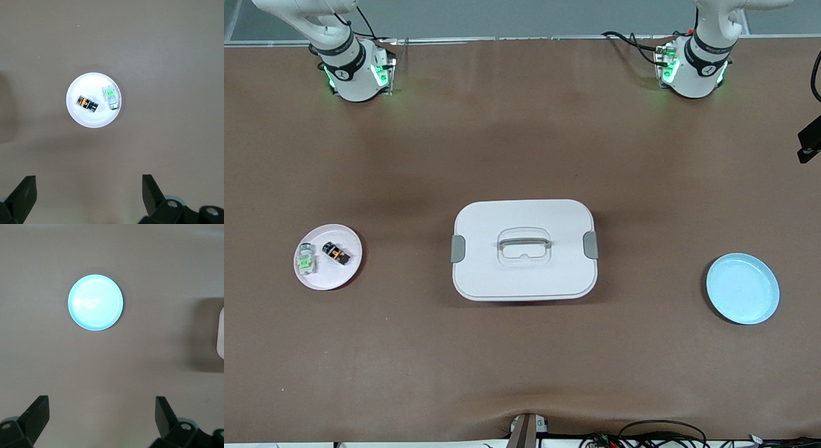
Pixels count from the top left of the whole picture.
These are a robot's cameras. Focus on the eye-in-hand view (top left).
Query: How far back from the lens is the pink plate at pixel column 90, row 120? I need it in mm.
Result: 623 mm.
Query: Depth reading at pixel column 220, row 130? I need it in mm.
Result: 639 mm.
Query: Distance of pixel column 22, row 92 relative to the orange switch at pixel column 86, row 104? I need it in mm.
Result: 233 mm.
